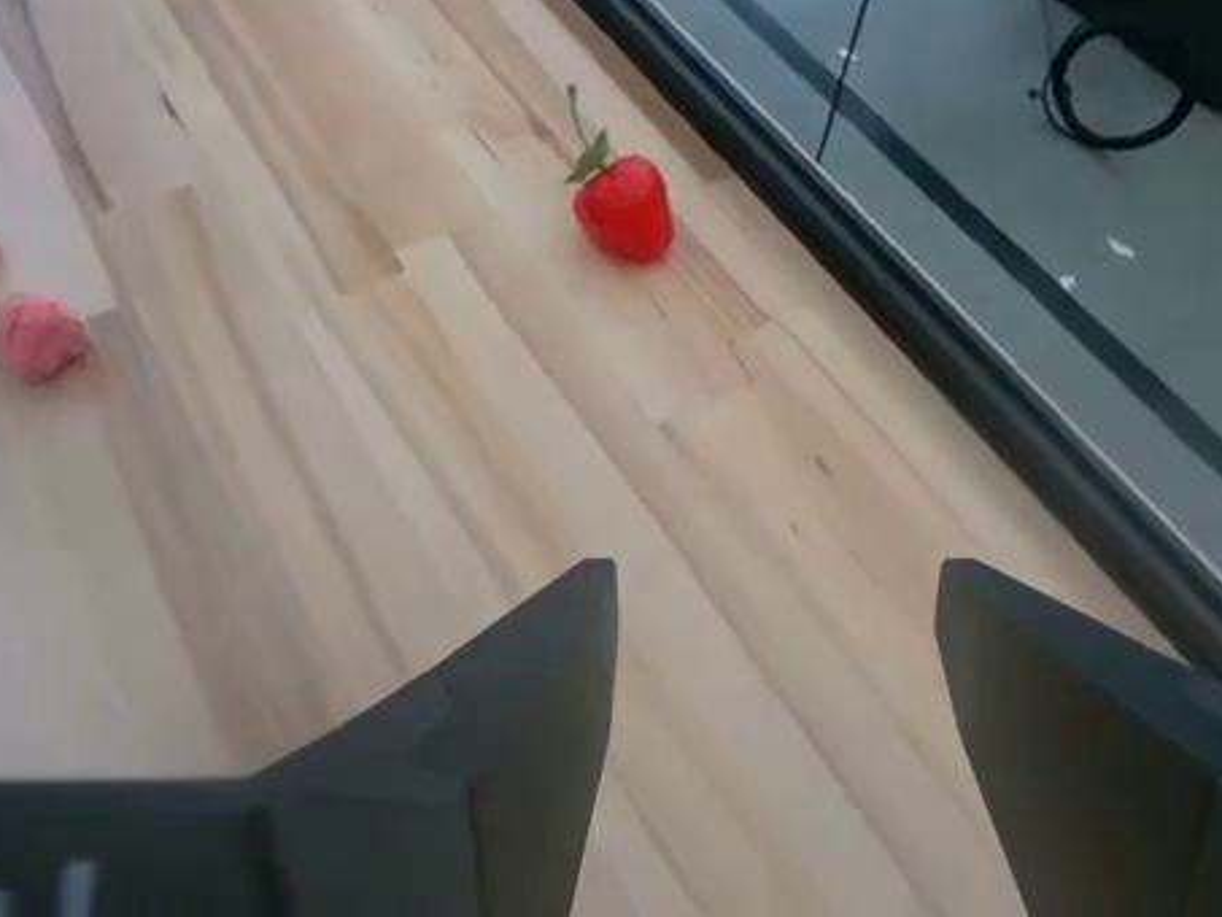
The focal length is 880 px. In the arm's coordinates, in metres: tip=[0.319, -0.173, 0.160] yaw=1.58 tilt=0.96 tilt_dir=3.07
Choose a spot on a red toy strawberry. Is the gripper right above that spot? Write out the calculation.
Red toy strawberry: pixel (621, 203)
Going straight down, the gripper lands at: (676, 839)
Offset right in the image ≈ -0.030 m
Offset up in the image ≈ 0.225 m
Image right, in the arm's axes = (cos(yaw), sin(yaw)) = (cos(1.58), sin(1.58)) = (-0.009, 1.000)
Image up, in the arm's axes = (-sin(yaw), cos(yaw)) = (-1.000, -0.009)
Move = offset right × image right + offset up × image up = -0.030 × (-0.009, 1.000) + 0.225 × (-1.000, -0.009) = (-0.225, -0.032) m
Goal = tip + move = (0.319, -0.173) + (-0.225, -0.032) = (0.094, -0.205) m
Length of the move = √((-0.225)² + (-0.032)²) = 0.227 m
Lined up (within 0.02 m)? 0.227 ≥ 0.02, so no
